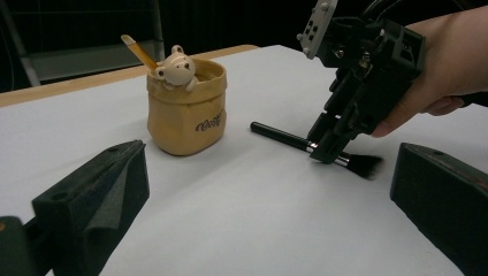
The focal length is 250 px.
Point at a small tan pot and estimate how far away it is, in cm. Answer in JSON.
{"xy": [185, 108], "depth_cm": 23.0}
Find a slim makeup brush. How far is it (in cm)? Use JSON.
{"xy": [313, 144], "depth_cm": 27.7}
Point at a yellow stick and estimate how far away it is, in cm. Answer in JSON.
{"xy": [138, 51], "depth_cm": 18.6}
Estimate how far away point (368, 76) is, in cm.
20.4
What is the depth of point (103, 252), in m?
0.066
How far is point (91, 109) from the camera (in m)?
0.322
